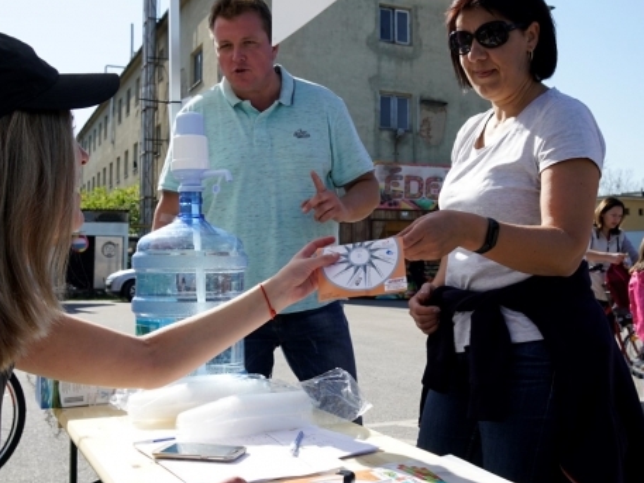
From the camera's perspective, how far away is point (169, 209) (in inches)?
110

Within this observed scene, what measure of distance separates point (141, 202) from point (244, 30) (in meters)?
17.5

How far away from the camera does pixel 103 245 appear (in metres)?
26.0

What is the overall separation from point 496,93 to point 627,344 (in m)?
6.97

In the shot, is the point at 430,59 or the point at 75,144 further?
the point at 430,59

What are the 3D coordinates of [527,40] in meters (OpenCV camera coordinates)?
(0.53, -0.52, 1.87)

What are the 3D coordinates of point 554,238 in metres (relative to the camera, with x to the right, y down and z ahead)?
(0.51, -0.01, 1.62)

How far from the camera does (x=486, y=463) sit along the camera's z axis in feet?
5.81

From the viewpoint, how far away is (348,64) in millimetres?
22985

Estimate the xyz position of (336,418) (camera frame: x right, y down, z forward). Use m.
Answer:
(0.04, 0.46, 1.93)

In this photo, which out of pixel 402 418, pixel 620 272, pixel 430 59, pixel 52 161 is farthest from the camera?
pixel 430 59

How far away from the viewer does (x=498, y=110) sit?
2.01m

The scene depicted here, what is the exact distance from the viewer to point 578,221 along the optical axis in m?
1.65

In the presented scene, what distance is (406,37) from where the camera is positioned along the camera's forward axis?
2399cm

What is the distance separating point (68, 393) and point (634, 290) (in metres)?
5.44

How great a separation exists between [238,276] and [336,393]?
0.75 meters

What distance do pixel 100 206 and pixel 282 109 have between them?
32626 millimetres

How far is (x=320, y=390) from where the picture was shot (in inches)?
84.0

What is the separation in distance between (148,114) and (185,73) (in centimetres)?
299

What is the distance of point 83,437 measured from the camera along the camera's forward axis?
1807mm

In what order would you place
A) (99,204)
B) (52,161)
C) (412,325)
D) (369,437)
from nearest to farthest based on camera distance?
(52,161) < (369,437) < (412,325) < (99,204)

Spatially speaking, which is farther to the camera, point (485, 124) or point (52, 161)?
point (485, 124)

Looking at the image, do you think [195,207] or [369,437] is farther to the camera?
[195,207]
